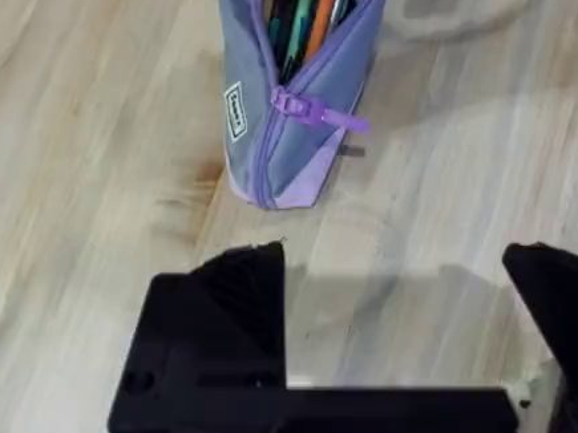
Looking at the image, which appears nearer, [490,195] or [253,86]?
[253,86]

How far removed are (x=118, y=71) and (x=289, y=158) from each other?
199 millimetres

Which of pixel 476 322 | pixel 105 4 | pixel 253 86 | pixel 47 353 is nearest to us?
pixel 253 86

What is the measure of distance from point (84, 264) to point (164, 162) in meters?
0.107

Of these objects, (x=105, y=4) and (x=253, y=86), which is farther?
(x=105, y=4)

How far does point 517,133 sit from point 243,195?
0.717ft

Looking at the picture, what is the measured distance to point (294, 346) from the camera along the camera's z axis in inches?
14.50

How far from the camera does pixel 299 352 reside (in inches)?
14.45

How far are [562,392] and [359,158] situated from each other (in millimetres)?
224

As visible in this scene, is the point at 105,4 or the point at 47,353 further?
the point at 105,4

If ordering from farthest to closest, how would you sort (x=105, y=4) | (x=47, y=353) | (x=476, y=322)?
(x=105, y=4) > (x=47, y=353) > (x=476, y=322)

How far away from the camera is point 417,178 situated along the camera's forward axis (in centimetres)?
38.1

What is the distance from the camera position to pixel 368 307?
0.368 metres

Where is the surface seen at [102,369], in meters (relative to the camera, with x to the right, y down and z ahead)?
(-0.147, 0.122, 0.382)

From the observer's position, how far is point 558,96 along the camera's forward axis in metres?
0.380

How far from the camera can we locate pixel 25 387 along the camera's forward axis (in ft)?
1.265

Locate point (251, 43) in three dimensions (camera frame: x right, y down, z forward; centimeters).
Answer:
(-2.5, -11.7, 32.8)

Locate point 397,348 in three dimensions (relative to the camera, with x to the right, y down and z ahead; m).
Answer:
(0.081, 0.098, 0.360)

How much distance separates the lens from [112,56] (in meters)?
0.433

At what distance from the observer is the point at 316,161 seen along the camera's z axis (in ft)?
1.181

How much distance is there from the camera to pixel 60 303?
396 mm

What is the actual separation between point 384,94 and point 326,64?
4.07 inches

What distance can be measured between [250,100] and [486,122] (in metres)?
0.189
